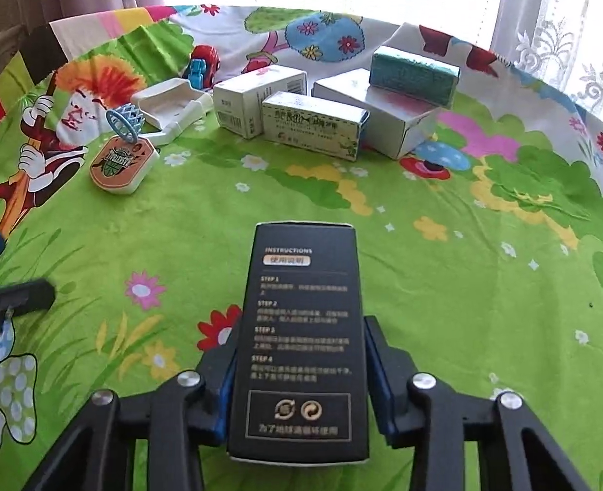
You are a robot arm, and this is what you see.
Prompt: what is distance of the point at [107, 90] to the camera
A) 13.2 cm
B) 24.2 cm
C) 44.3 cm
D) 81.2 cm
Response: B

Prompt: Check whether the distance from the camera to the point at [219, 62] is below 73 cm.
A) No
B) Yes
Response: B

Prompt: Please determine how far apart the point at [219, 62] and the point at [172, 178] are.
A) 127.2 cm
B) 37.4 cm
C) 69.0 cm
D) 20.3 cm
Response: D

